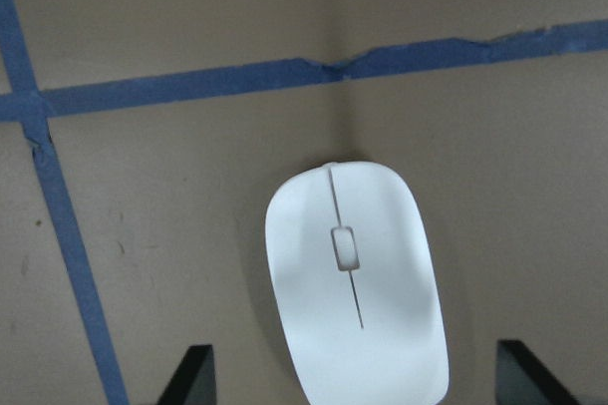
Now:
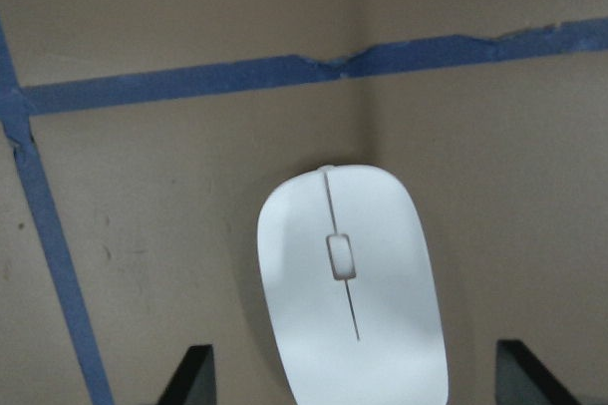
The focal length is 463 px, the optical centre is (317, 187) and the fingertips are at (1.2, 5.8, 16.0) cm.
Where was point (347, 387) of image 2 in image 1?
[352, 376]
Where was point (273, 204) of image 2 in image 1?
[280, 200]
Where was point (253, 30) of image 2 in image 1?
[260, 35]
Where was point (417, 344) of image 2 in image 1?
[418, 333]
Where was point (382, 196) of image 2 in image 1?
[383, 190]
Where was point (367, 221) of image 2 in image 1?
[369, 215]
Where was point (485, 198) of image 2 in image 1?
[482, 192]
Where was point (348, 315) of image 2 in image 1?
[352, 305]
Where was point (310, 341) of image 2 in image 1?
[317, 332]
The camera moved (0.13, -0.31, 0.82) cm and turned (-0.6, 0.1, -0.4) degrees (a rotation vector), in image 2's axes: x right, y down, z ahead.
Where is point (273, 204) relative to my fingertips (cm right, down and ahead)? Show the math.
Same point in image 1: (280, 200)
Lens distortion: small
Without the rotation = (280, 200) rotated by (0.6, -0.1, 0.4) degrees = (279, 195)
Shift in y = 195 - 204 = -9 px, too small to triangulate
Depth by eye ≈ 15.4 cm
Right of the camera = (x - centre x) · depth / focal length = (273 - 317) · 15.4 / 463 = -1.5 cm
Down from the camera = (y - centre y) · depth / focal length = (204 - 187) · 15.4 / 463 = 0.6 cm
Offset = (right, down, depth) - fingertips = (-1.5, 0.6, 15.4) - (1.2, 5.8, 16.0) = (-2.7, -5.2, -0.6) cm
Would closing now pinch that exact spot? no
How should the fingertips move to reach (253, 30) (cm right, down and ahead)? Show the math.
Same point in image 1: (260, 35)
Lens distortion: small
Without the rotation = (260, 35) rotated by (0.6, -0.1, 0.4) degrees = (260, 29)
Shift in x = 260 - 253 = 7 px, too small to triangulate
Depth by eye ≈ 15.2 cm
Right of the camera = (x - centre x) · depth / focal length = (253 - 317) · 15.2 / 463 = -2.1 cm
Down from the camera = (y - centre y) · depth / focal length = (30 - 187) · 15.2 / 463 = -5.2 cm
Offset = (right, down, depth) - fingertips = (-2.1, -5.2, 15.2) - (1.2, 5.8, 16.0) = (-3.3, -11.0, -0.8) cm
Would closing now pinch that exact spot? no
